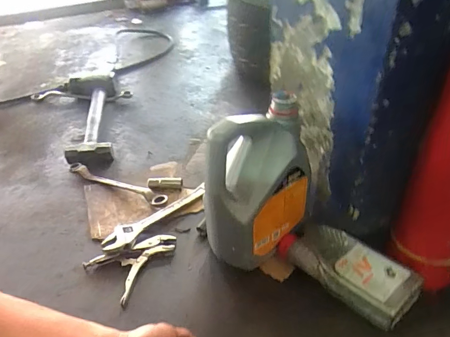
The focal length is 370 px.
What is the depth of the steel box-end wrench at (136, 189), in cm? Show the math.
Edges: (70, 165), (166, 203)
Real size across the line of sight ≈ 24.4 cm
Size in the image = sqrt((166 - 70)^2 + (203 - 165)^2) = 103 px
Depth = focal length * real size / size in the image = 370 * 24.4 / 103 = 87.7 cm
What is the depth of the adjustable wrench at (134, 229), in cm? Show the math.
Edges: (101, 247), (203, 196)
Real size across the line of sight ≈ 24.3 cm
Size in the image = sqrt((203 - 101)^2 + (247 - 196)^2) = 114 px
Depth = focal length * real size / size in the image = 370 * 24.3 / 114 = 78.9 cm
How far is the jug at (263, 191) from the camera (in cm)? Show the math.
Edges: (252, 113), (252, 270)
Real size across the line of sight ≈ 27.0 cm
Size in the image = 270 - 113 = 157 px
Depth = focal length * real size / size in the image = 370 * 27.0 / 157 = 63.6 cm
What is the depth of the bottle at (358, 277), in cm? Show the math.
Edges: (287, 235), (405, 314)
Real size across the line of sight ≈ 24.7 cm
Size in the image = sqrt((405 - 287)^2 + (314 - 235)^2) = 142 px
Depth = focal length * real size / size in the image = 370 * 24.7 / 142 = 64.4 cm
